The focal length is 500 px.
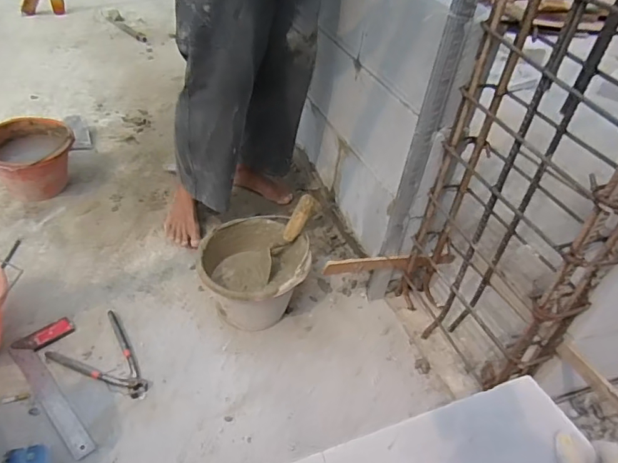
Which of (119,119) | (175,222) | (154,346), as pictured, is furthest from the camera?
(119,119)

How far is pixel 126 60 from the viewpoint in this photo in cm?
201.5

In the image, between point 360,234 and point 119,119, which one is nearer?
point 360,234

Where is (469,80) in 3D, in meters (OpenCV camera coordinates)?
(0.266, -0.253, 0.863)

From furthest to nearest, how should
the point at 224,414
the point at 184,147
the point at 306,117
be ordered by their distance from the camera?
the point at 306,117, the point at 184,147, the point at 224,414

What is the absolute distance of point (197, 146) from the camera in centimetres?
108.7

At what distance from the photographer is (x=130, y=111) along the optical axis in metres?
1.699

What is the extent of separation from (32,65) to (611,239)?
1952mm

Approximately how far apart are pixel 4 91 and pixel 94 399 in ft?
4.309

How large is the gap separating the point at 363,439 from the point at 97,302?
71.4cm

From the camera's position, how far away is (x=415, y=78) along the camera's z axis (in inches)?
37.61

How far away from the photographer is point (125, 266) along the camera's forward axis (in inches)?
45.69

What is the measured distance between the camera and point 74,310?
3.358 ft

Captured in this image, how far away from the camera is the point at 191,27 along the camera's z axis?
0.953 m

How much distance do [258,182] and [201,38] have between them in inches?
22.01

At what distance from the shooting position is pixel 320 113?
1.370 m

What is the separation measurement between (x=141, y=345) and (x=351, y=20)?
0.861 metres

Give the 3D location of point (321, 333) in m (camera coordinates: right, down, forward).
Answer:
(0.024, 0.221, 1.078)

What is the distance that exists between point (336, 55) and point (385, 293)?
590 millimetres

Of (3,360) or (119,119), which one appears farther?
(119,119)

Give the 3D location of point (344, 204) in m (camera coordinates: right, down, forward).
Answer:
(0.090, -0.072, 1.306)

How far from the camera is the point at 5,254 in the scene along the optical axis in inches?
43.65

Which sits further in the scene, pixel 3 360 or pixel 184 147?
pixel 184 147
